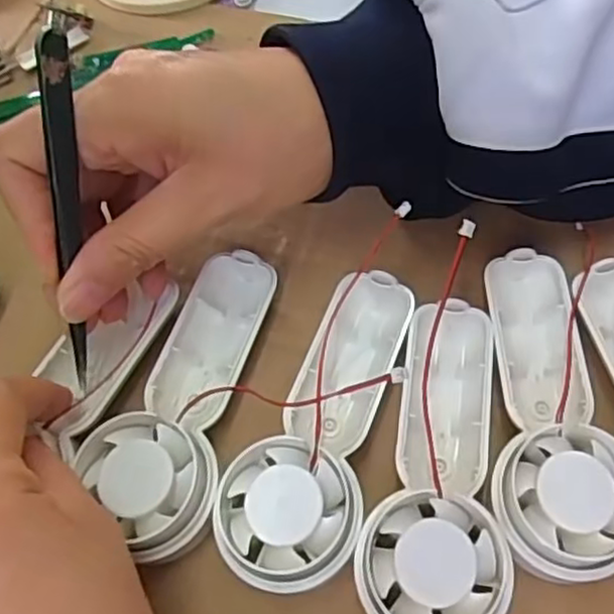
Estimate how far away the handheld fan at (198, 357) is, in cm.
24.9
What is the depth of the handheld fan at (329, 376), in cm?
24.3
